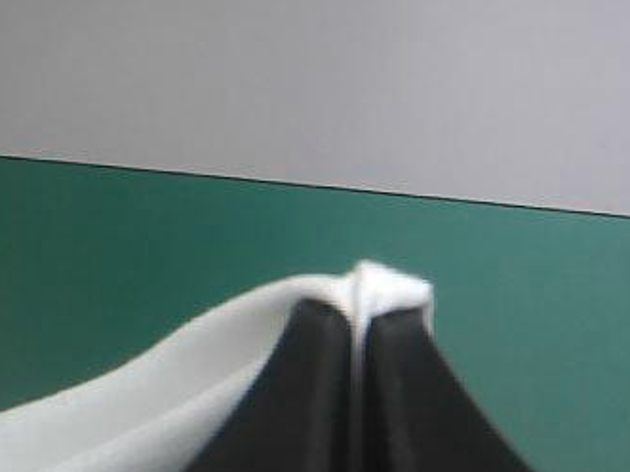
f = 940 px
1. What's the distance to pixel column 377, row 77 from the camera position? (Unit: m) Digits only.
1.78
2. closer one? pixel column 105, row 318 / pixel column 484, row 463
pixel column 484, row 463
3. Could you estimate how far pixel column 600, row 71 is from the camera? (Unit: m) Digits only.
1.73
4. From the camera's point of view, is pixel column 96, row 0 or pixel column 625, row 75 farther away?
pixel column 96, row 0
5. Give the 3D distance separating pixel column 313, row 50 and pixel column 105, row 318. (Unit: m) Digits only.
1.28
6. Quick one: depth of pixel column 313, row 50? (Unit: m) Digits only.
1.85
